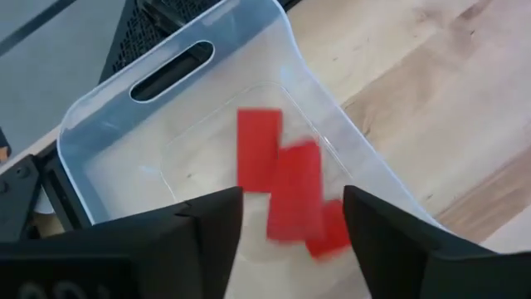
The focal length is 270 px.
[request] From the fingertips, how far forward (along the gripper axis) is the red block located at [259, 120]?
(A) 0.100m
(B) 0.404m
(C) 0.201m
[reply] A
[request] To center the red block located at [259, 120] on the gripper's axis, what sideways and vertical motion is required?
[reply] Left 0.017m, then up 0.009m.
